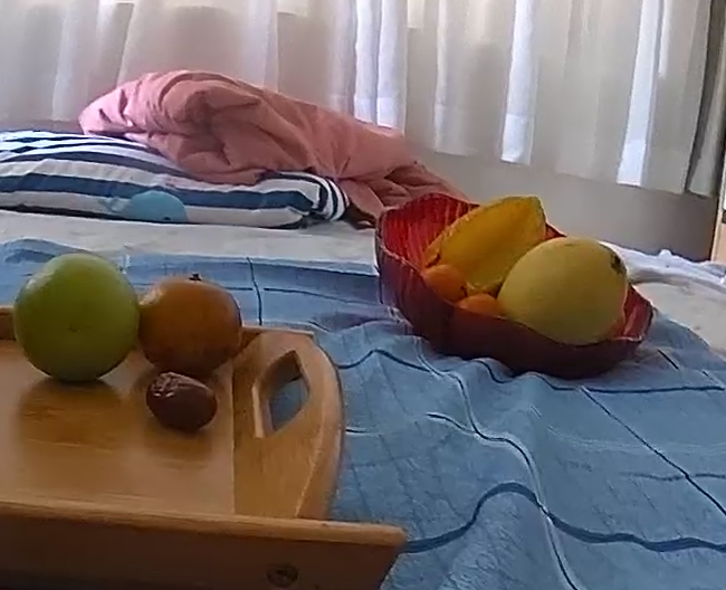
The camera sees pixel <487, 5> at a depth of 180.9 cm.
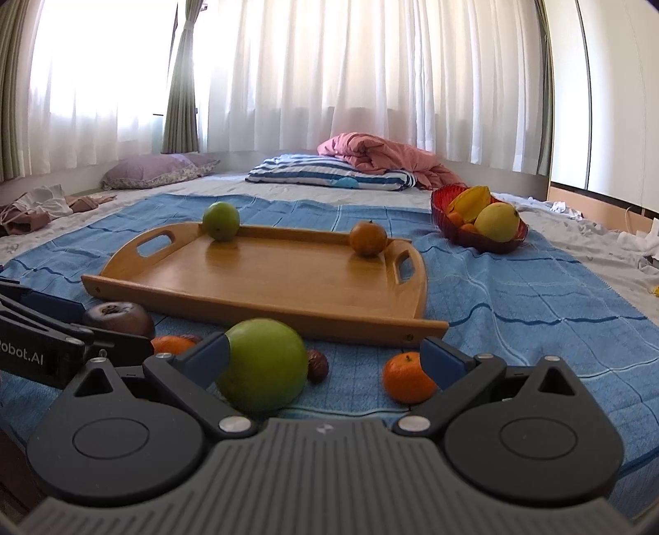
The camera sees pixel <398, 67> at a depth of 151.1 cm.
